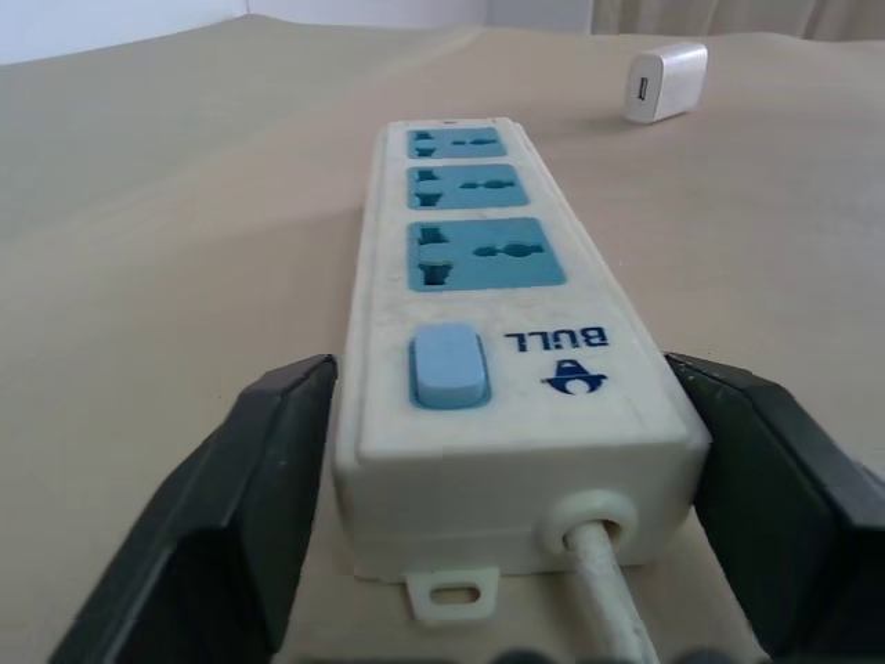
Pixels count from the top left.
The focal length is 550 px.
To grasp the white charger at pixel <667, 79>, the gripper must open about 4 centimeters.
